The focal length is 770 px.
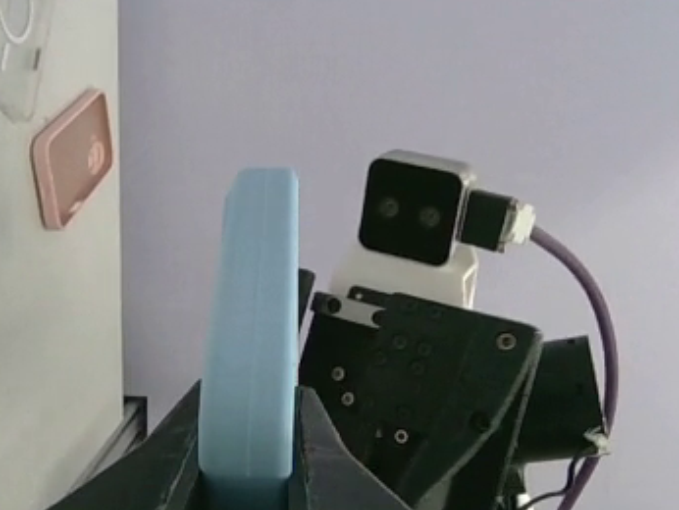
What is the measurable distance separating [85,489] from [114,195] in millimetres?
701

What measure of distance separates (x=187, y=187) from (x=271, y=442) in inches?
29.55

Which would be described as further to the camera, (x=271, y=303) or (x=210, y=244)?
(x=210, y=244)

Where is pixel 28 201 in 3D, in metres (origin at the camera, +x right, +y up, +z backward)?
(-0.227, 0.040, -0.551)

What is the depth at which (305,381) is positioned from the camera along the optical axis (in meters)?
0.297

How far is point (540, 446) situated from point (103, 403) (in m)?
0.514

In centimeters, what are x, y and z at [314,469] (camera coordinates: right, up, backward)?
(-0.3, -2.7, -9.6)

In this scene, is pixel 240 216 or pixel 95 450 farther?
pixel 95 450

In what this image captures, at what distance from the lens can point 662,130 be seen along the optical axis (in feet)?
2.667

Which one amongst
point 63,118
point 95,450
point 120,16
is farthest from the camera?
point 120,16

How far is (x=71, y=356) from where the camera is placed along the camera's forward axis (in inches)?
25.59

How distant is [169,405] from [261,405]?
0.819 m

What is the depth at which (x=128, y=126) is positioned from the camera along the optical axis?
81.2cm

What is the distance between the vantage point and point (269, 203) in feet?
0.411

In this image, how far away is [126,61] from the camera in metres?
0.799

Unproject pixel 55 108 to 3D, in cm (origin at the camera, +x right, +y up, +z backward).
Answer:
(-22.3, 11.5, -59.8)

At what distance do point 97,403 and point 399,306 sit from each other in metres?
0.509

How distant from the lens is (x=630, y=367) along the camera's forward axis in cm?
86.8

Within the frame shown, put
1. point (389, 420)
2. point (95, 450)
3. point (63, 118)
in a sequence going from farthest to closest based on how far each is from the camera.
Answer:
point (95, 450)
point (63, 118)
point (389, 420)

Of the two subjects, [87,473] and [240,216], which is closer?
[240,216]

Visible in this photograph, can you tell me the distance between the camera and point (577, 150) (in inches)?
32.14

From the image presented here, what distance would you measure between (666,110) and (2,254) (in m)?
0.646

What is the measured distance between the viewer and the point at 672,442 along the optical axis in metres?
0.887
